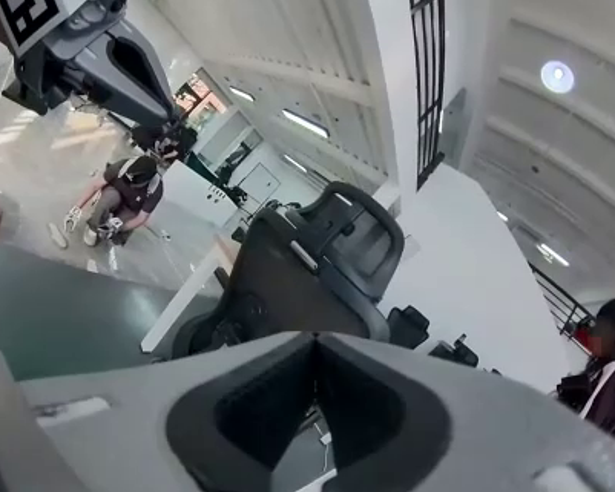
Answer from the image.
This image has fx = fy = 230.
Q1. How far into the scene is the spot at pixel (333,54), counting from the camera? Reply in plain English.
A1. The z-distance from the camera to the spot at pixel (333,54) is 1.891 meters.

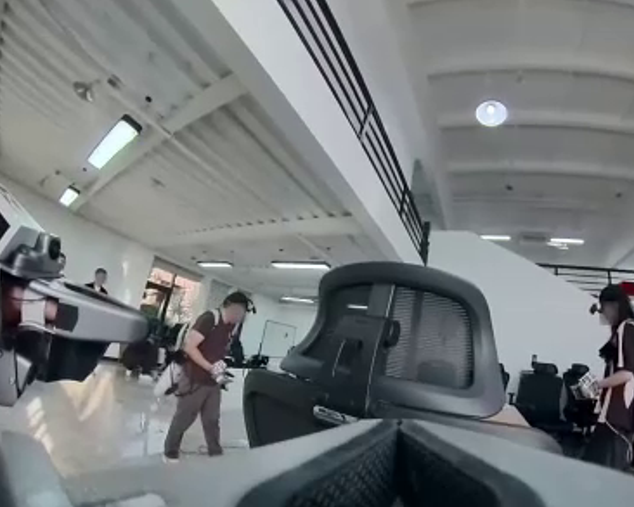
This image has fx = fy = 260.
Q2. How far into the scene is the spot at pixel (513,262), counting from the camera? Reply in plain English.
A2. The z-distance from the camera to the spot at pixel (513,262) is 3.680 meters.

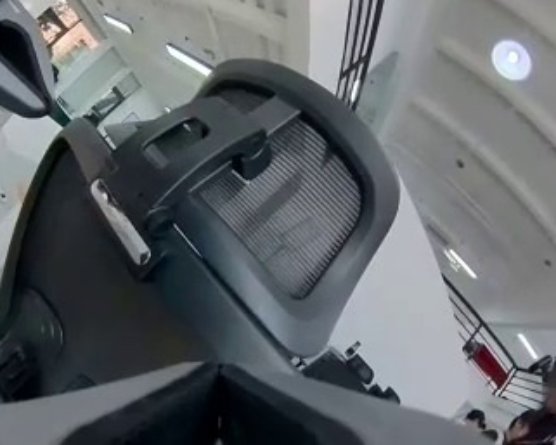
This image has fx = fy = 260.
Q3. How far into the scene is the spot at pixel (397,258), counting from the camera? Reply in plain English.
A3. The z-distance from the camera to the spot at pixel (397,258) is 3.497 meters.

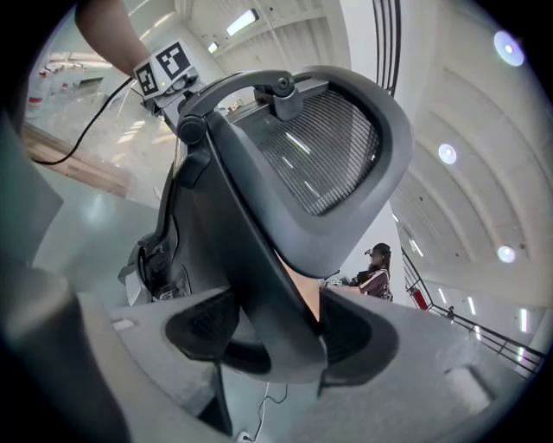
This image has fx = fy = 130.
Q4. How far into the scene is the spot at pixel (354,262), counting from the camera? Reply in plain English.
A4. The z-distance from the camera to the spot at pixel (354,262) is 3.211 meters.

